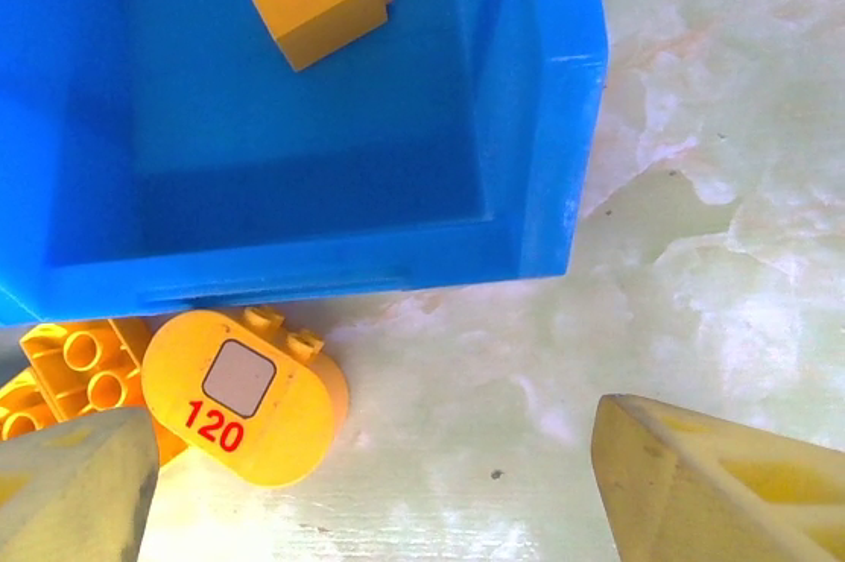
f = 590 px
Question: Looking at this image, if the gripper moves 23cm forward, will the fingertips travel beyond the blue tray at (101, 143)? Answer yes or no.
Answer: yes

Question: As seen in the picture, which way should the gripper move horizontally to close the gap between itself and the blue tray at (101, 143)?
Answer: left

